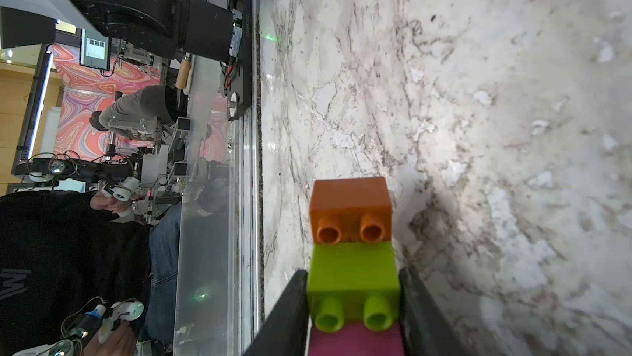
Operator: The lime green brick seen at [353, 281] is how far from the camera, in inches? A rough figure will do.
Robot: About 3 in.
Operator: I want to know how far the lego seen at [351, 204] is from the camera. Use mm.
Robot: Roughly 91 mm from the viewpoint.
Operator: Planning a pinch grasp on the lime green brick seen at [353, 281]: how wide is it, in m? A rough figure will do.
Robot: It measures about 0.03 m.
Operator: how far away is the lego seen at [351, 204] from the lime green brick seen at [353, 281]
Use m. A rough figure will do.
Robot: 0.02 m or so.
